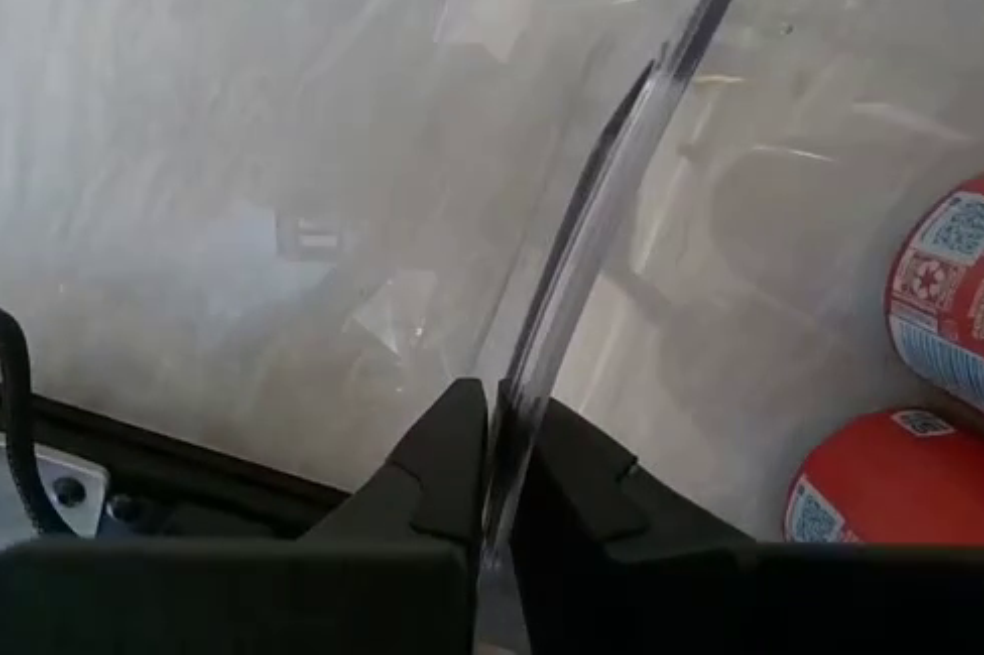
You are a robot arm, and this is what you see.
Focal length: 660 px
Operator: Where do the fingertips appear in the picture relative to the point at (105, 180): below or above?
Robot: below
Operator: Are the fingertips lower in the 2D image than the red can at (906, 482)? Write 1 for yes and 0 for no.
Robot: 0
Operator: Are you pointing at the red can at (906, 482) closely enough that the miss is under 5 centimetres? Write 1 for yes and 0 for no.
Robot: 0
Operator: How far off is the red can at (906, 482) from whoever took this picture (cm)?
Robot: 16.5
